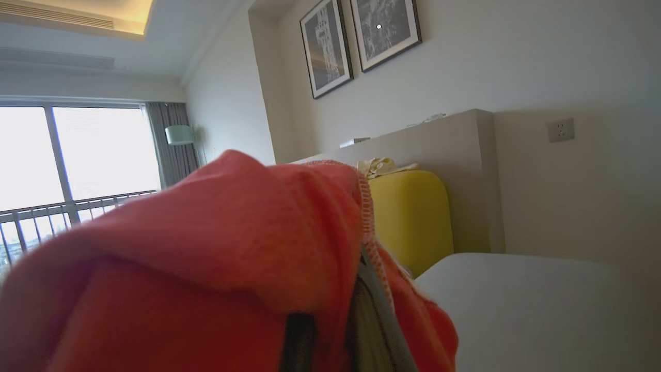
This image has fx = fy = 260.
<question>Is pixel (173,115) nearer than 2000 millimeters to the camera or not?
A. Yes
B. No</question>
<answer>B</answer>
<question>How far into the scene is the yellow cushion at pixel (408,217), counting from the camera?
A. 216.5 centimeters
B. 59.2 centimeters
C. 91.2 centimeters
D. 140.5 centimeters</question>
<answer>C</answer>
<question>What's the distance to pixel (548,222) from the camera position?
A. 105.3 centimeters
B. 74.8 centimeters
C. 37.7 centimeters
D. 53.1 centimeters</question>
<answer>A</answer>
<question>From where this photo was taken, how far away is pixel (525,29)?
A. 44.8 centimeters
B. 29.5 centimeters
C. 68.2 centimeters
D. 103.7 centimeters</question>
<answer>D</answer>
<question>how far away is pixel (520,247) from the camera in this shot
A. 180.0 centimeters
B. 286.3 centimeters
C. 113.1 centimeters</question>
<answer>C</answer>
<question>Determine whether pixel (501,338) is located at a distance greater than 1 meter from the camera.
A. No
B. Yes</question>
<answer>A</answer>
